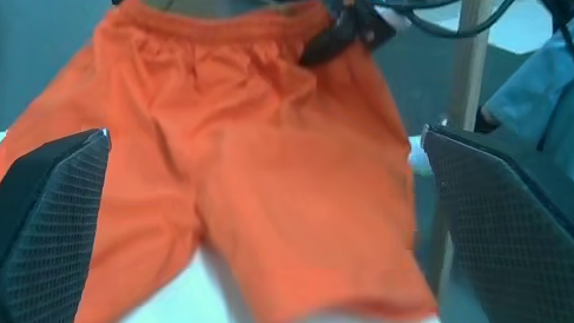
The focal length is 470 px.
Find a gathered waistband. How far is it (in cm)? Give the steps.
Position in the image: (298, 21)
Endpoints: (123, 17), (328, 23)
Apparent size = √((328 − 123)² + (23 − 17)²) = 205 px
True size ≈ 19.4 cm
Depth = focal length × true size / apparent size = 470 × 19.4 / 205 = 44.5 cm
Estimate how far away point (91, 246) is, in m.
0.10
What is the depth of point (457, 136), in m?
0.09
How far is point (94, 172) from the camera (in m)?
0.10
